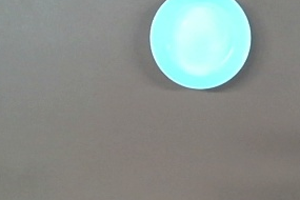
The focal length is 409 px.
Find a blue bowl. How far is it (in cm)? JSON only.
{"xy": [200, 38], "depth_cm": 52.3}
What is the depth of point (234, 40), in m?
0.514
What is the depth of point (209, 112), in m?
0.546
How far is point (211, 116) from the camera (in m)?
0.547
